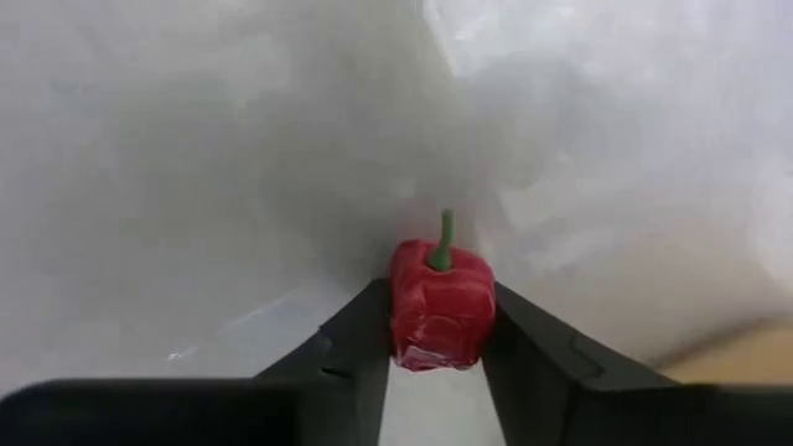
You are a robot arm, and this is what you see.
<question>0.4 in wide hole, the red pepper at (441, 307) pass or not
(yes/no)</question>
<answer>No</answer>
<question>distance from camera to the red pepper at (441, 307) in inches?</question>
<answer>3.4</answer>
